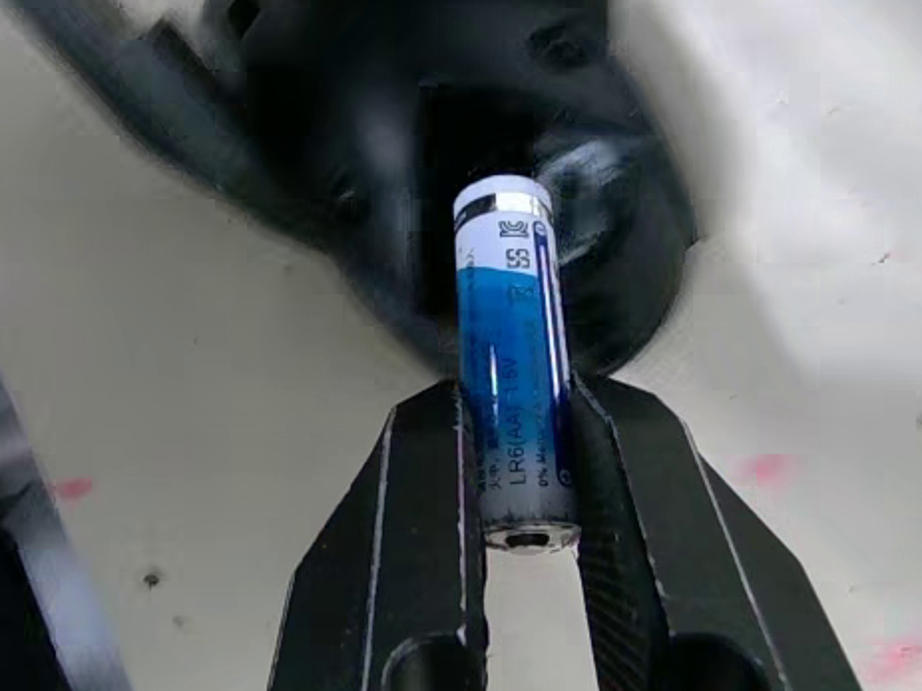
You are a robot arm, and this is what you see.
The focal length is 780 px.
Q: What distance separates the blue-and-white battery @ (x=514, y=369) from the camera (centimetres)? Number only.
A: 9.3
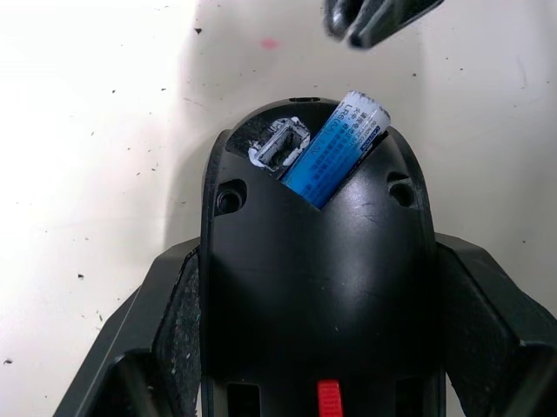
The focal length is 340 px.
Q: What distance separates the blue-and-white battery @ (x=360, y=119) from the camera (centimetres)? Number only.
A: 8.8
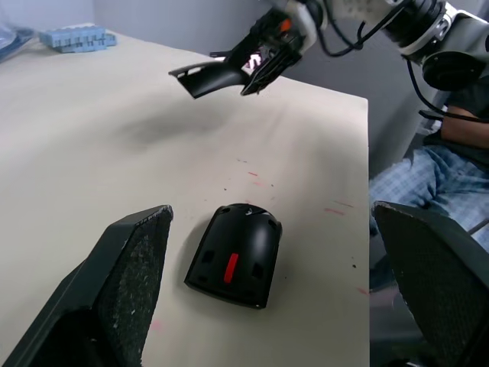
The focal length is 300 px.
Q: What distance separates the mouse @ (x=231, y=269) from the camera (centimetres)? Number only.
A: 20.2
